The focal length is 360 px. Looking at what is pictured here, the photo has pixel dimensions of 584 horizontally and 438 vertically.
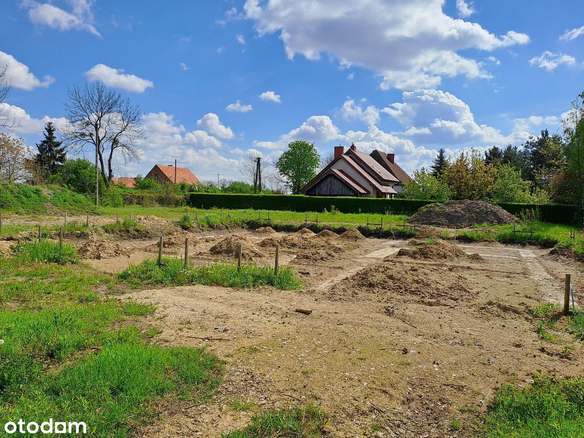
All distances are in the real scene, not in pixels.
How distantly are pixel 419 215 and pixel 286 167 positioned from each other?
115 ft

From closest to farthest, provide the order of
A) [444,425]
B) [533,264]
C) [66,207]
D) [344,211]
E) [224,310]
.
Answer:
[444,425] → [224,310] → [533,264] → [66,207] → [344,211]

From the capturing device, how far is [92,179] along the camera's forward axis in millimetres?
37375

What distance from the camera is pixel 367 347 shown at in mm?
5906

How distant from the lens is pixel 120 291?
356 inches

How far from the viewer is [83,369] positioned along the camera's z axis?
14.7 feet

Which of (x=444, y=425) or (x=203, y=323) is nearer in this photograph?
(x=444, y=425)

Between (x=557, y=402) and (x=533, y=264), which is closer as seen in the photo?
(x=557, y=402)

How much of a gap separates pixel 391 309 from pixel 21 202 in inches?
1080

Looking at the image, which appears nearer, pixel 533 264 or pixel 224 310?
pixel 224 310

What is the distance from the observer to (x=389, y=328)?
6.96 m

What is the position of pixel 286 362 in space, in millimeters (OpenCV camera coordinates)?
(-76, 2094, 5266)

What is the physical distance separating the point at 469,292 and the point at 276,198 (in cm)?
2732

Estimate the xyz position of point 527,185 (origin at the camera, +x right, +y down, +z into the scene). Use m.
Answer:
(23.27, -3.31, 35.75)

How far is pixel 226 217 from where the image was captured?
2602cm

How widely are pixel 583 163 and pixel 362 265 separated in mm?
24713

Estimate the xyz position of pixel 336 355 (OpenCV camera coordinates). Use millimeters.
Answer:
(678, 2097, 5574)

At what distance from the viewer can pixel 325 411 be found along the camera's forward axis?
4.09 m

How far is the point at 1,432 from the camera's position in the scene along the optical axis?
338 centimetres

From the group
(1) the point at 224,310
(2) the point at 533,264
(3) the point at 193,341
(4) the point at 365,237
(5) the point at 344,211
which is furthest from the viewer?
(5) the point at 344,211

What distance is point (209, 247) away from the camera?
16.8 m

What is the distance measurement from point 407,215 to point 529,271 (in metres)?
17.6

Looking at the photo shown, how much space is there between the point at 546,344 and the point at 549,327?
1.05 meters
